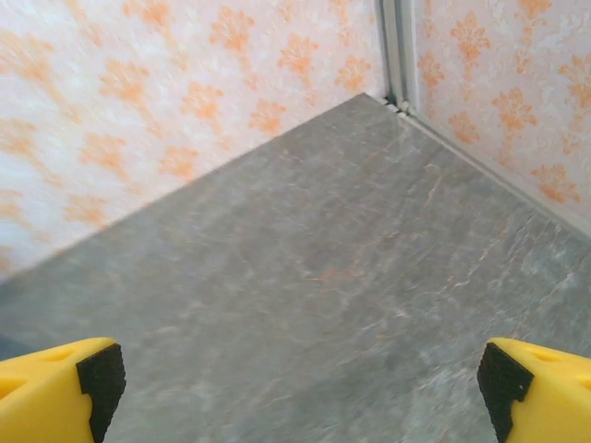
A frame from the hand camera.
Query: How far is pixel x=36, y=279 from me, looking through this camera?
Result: around 484 millimeters
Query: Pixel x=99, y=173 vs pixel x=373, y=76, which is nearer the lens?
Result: pixel x=99, y=173
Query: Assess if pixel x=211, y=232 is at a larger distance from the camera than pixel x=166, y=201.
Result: no
